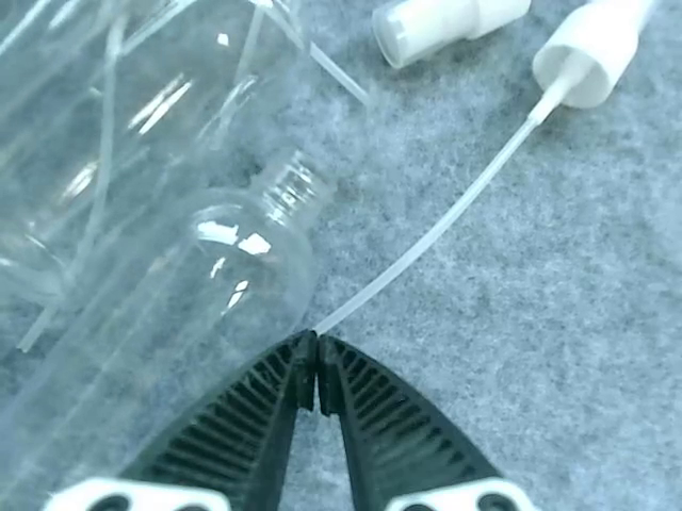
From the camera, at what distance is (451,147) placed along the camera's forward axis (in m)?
0.143

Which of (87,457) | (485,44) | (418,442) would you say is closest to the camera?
(418,442)

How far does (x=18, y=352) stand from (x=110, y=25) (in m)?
0.096

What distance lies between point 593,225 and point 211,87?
0.119 meters

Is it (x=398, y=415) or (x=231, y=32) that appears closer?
(x=398, y=415)

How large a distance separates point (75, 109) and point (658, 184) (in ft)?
0.553

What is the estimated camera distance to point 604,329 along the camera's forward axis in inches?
5.28

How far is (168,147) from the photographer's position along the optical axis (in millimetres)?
136

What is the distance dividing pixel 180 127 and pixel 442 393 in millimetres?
105

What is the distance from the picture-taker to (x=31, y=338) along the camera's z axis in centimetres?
13.3

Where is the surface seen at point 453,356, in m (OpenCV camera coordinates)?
(0.028, 0.027, 0.133)

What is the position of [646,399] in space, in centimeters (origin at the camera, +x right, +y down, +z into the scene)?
(8.0, 3.9, 13.1)

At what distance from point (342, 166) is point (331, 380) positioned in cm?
6.3

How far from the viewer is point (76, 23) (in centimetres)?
13.8

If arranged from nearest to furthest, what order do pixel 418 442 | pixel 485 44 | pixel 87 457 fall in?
pixel 418 442 → pixel 87 457 → pixel 485 44

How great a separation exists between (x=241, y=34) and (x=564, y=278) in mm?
119

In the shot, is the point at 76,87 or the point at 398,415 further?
the point at 76,87

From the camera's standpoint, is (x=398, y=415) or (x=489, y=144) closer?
(x=398, y=415)

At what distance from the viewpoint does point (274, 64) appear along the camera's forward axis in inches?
5.73

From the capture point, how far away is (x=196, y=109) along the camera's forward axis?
14.2 cm

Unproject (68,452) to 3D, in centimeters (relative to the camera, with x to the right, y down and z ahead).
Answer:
(-7.5, 5.2, 12.6)

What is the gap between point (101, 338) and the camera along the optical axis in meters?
0.128

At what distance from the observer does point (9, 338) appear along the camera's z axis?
5.26 inches
